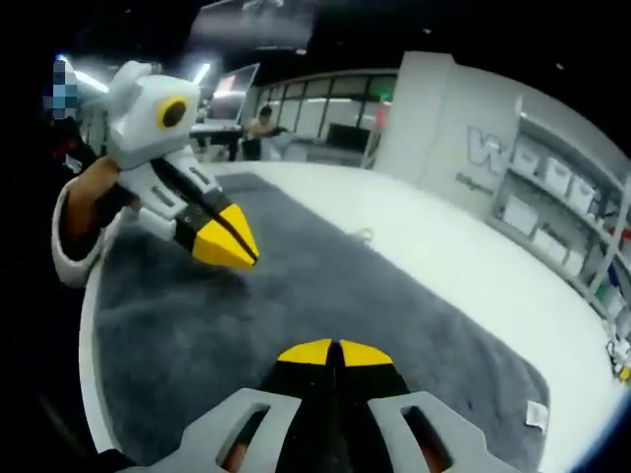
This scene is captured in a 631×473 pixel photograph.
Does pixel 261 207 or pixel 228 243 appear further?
pixel 261 207

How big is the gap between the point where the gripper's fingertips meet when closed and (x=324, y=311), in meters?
0.040

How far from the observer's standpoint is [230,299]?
5.69 inches

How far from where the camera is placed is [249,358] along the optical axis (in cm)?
10.8

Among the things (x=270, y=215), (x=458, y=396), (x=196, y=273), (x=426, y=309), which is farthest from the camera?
(x=270, y=215)

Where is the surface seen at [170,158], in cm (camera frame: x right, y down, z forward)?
(-13.7, -7.5, 13.2)

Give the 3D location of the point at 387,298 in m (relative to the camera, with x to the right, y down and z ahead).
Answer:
(0.061, 0.055, 0.202)

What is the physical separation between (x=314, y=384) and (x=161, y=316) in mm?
112

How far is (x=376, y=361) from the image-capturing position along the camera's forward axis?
8.3cm

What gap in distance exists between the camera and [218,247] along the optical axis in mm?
134

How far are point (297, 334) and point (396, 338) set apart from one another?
0.084m

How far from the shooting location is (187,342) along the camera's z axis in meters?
0.096

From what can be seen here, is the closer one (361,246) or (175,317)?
(175,317)

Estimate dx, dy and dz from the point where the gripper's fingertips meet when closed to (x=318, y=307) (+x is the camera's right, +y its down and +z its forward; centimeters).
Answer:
(-1.9, -0.3, 3.9)

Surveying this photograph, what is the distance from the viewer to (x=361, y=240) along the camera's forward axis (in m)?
0.293

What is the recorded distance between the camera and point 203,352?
0.095 metres

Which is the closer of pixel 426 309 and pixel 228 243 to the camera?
pixel 228 243

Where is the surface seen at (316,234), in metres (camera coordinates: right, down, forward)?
(-0.014, -0.013, 0.271)

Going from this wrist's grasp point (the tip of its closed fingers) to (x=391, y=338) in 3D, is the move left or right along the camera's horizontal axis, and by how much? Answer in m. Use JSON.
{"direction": "right", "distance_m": 0.042}

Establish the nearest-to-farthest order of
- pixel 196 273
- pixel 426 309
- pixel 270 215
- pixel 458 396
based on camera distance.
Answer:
pixel 458 396, pixel 196 273, pixel 426 309, pixel 270 215

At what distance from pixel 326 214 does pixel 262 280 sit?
0.188 m

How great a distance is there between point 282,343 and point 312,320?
0.106 feet

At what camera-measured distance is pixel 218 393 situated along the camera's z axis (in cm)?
7.7

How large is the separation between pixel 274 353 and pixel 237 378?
0.033 m

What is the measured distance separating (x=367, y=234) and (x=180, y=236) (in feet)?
0.852

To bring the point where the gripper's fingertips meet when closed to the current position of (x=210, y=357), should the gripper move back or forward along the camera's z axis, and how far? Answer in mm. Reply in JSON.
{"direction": "back", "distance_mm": 33}

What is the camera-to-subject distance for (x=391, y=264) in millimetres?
262
